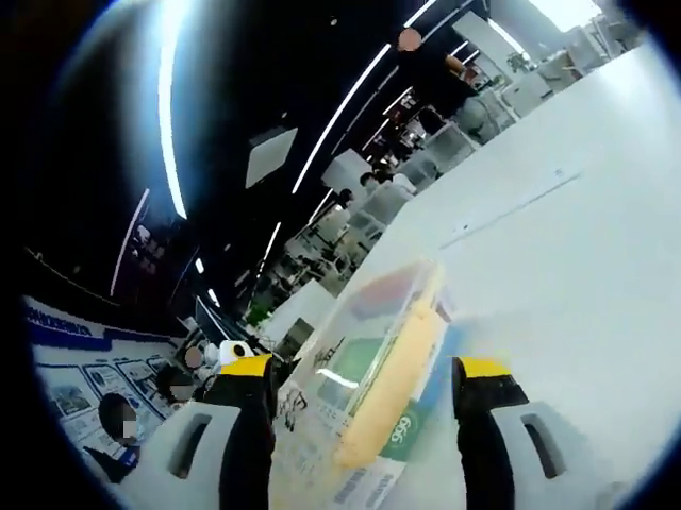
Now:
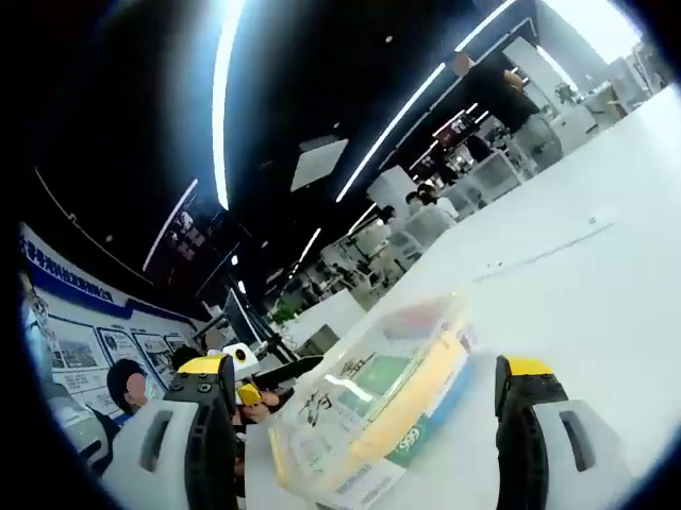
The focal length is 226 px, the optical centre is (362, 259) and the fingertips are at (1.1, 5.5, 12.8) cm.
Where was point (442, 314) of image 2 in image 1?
[411, 283]
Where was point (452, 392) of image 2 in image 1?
[438, 368]
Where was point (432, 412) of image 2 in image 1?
[420, 395]
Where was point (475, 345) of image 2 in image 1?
[454, 312]
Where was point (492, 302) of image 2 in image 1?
[463, 265]
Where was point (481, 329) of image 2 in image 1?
[456, 295]
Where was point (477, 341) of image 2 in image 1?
[455, 307]
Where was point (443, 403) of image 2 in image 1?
[430, 382]
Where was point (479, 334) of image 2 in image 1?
[456, 299]
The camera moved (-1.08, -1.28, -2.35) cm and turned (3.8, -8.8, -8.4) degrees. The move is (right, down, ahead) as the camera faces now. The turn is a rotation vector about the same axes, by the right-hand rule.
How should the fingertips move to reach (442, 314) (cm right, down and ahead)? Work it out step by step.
Match in image 1: (411, 283)
Lens distortion: small
With the camera's turn undone = (411, 283) rotated by (-3.8, 8.8, 8.4) degrees = (444, 310)
Parallax in y = 310 - 314 = -4 px, too small to triangulate
Depth by eye ~ 23.6 cm
Right of the camera ~ 8.9 cm
Down from the camera ~ 6.2 cm
From the fingertips = (right, down, depth) - fingertips = (8.9, 6.2, 23.6) - (1.1, 5.5, 12.8) = (7.8, 0.7, 10.8) cm
Between the fingers? no
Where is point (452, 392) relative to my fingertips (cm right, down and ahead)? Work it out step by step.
Match in image 1: (438, 368)
Lens distortion: too large to triangulate
Depth by eye ~ 19.0 cm
Right of the camera ~ 9.3 cm
Down from the camera ~ 13.8 cm
From the fingertips = (right, down, depth) - fingertips = (9.3, 13.8, 19.0) - (1.1, 5.5, 12.8) = (8.2, 8.3, 6.2) cm
Between the fingers? no
